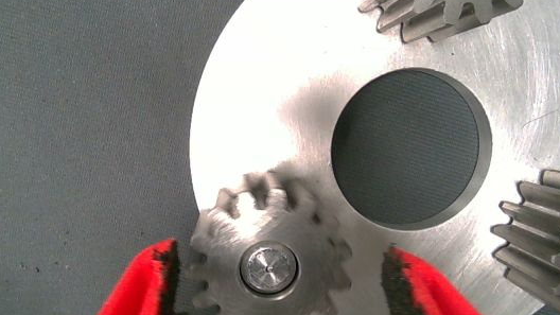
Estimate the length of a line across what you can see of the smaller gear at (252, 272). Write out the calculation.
Real span ≈ 3.4 cm
Edge pixels: (211, 305), (323, 216)
Apparent span = √((323 - 211)² + (305 - 216)²) = 143 px
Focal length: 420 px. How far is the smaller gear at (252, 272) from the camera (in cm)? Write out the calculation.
Distance from the camera = focal length × real span / apparent span = 420 × 3.4 / 143 = 10.0 cm
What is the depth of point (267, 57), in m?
0.124
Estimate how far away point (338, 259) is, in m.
0.096
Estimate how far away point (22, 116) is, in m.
0.131
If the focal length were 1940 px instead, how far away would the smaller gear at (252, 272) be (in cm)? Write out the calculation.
Distance from the camera = focal length × real span / apparent span = 1940 × 3.4 / 143 = 46.1 cm
